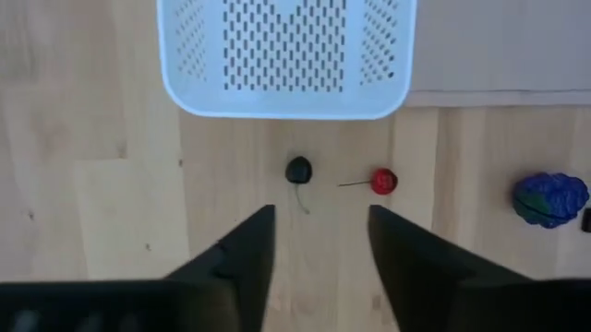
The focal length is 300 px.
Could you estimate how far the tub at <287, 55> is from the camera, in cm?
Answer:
Approximately 25cm
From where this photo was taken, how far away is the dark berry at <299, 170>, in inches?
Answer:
Approximately 10in
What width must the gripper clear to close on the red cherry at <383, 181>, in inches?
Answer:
Approximately 1in
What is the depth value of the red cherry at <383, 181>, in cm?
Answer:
Approximately 26cm
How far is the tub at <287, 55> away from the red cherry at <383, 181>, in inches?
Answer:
Approximately 5in
